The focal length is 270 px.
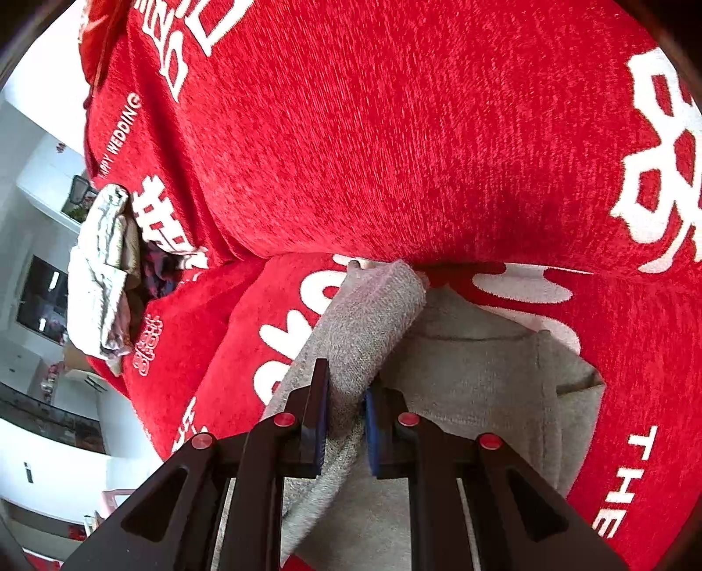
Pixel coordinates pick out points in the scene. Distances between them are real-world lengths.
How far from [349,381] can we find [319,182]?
0.162 meters

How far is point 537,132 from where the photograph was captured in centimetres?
9.7

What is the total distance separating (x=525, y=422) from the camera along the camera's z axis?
0.153 m

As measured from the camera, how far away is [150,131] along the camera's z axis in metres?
0.260

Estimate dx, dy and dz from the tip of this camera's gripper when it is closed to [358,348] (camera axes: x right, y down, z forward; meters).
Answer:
(0.006, -0.013, 0.000)

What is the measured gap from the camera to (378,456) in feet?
0.224

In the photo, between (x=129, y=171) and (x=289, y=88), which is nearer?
(x=289, y=88)

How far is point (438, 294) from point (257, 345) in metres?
0.252

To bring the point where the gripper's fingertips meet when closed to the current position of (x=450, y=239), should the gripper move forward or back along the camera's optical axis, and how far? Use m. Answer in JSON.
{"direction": "forward", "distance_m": 0.075}

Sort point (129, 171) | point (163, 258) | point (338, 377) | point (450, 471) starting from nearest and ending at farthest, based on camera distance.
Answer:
point (450, 471) → point (338, 377) → point (129, 171) → point (163, 258)

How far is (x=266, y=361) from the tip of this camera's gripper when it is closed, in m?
0.235

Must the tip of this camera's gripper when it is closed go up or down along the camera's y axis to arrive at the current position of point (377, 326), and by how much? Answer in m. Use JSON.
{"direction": "up", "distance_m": 0.023}

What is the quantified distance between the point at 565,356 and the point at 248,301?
43.9 cm

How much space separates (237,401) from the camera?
326mm

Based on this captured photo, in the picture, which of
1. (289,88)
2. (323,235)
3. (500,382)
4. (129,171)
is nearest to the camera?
(289,88)

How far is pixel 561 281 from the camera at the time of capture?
19.7 centimetres

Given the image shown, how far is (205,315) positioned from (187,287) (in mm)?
146

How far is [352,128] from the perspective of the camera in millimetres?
157

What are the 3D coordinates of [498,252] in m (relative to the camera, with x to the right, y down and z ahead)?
(0.128, -0.039, 0.197)

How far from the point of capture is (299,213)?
25.5 cm

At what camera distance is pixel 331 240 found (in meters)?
0.286

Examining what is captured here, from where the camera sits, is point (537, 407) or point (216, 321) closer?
point (537, 407)

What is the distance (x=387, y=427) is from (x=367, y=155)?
168 mm

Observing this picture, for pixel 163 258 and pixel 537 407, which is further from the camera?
pixel 163 258

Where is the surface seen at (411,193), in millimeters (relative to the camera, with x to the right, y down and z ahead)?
(48, -76, 179)

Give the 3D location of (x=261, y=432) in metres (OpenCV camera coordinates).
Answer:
(-0.025, 0.040, 0.072)

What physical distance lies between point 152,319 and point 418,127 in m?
0.766
